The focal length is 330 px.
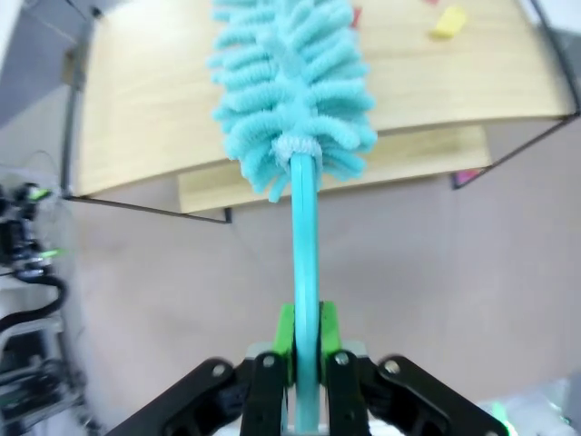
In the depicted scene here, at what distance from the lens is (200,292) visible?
1.901ft

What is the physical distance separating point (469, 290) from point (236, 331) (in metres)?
0.414

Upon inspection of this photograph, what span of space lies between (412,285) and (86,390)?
85.28 inches

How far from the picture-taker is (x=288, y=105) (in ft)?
0.408

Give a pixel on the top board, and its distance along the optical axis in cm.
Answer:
(144, 101), 23.0 cm

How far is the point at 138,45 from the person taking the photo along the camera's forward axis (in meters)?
0.237

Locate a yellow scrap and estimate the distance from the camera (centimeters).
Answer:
(451, 20), 18.3 centimeters

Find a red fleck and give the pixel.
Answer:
[357, 16]

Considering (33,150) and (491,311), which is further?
(33,150)

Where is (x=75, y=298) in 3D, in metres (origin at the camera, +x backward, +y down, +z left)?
(-1.700, 0.454, 1.327)

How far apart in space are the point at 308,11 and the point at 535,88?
0.171m

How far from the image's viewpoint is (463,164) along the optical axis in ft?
1.144

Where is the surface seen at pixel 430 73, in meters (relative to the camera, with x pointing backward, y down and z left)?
(-0.188, -0.101, -0.094)

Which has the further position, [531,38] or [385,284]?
[385,284]

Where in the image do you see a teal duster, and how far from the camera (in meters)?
(292, 81), 0.125 meters

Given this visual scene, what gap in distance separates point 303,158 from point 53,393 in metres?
2.288

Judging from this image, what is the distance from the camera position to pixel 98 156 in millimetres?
235

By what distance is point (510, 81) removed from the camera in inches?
6.89

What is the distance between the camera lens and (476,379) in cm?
47.3

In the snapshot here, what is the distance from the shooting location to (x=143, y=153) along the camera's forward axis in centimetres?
22.6

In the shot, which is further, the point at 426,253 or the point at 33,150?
the point at 33,150
